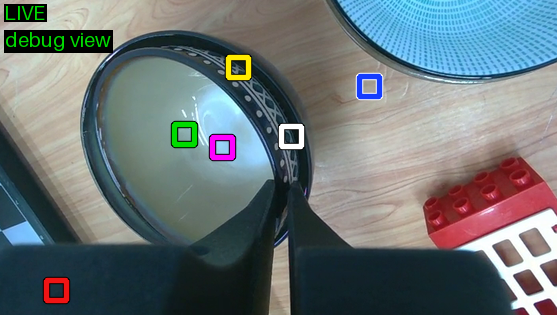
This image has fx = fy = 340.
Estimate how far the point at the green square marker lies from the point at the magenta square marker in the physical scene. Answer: I'd say 2 centimetres.
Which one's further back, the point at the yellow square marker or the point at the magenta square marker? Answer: That would be the point at the magenta square marker.
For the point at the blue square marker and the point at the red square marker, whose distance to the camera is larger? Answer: The point at the blue square marker, by depth.
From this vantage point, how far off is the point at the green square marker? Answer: 18 centimetres.
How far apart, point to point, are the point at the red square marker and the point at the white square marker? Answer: Close to 12 centimetres.
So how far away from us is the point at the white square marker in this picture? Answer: I'd estimate 15 centimetres.
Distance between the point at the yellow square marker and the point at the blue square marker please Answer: I'd say 9 centimetres.
